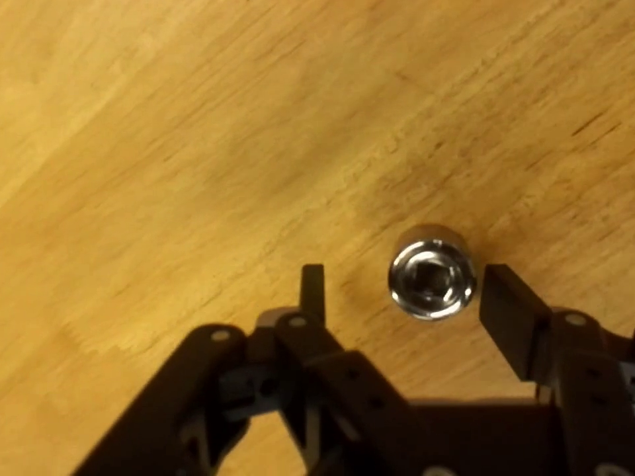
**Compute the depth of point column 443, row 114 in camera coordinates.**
Around 16.7 centimeters.

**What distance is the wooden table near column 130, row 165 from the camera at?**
Around 19.6 centimeters.

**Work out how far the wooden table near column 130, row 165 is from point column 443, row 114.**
Around 12.2 centimeters.

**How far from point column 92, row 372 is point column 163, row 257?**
Around 6.7 centimeters.

